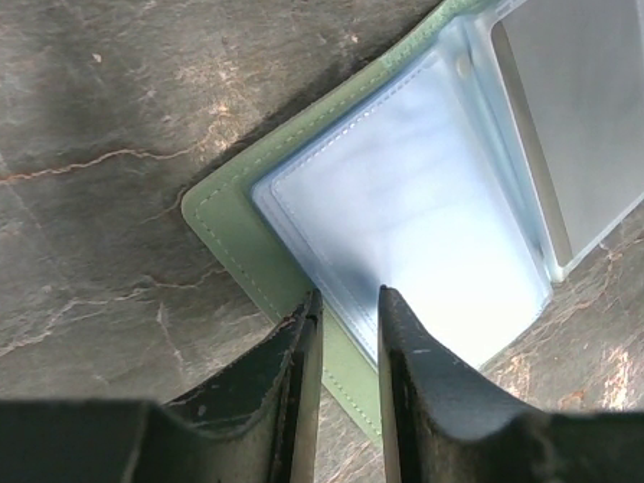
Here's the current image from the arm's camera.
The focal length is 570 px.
Report the depth value at the spot at (545,242). Report lengths in cm. 17.5 cm
How far is the spot at (175,374) from where the picture was taken (cm)? 14.4 cm
Tell me the distance from the viewpoint to the spot at (203,58). Report lengths in cm. 12.3 cm
How far does the spot at (322,146) lie from the point of view of this shot (cm)? 13.6 cm
what depth is the spot at (582,372) at
Report lengths in cm. 22.4 cm
So how far away from us is the spot at (381,111) in this picture (cm)? 13.8 cm
